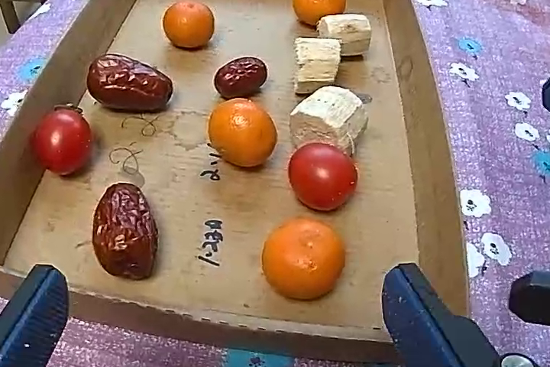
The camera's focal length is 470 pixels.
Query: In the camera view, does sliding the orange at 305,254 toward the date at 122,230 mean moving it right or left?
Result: left
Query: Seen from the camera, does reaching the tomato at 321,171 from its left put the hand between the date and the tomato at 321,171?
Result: yes
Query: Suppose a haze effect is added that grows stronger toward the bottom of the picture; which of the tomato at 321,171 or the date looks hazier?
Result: the date
